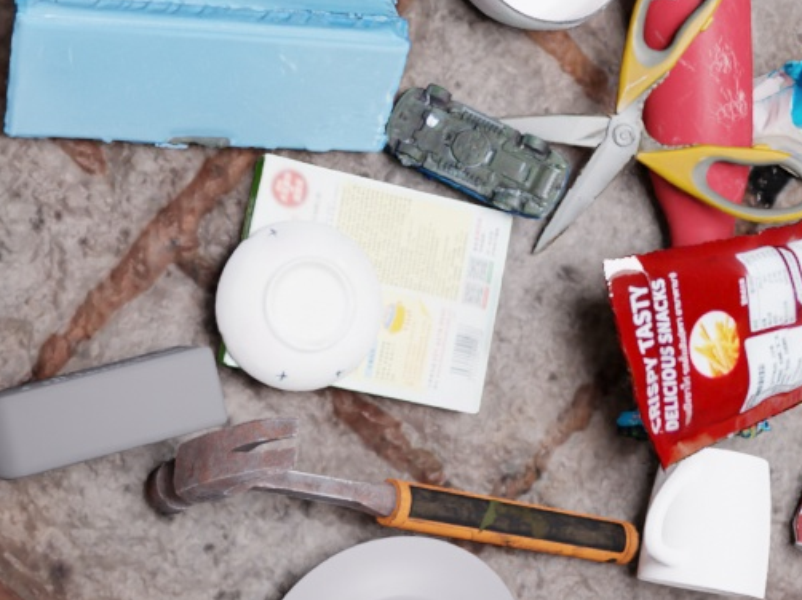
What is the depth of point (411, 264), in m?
0.904
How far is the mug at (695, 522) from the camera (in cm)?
94.6
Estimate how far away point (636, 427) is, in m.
0.961
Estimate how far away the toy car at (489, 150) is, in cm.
92.9
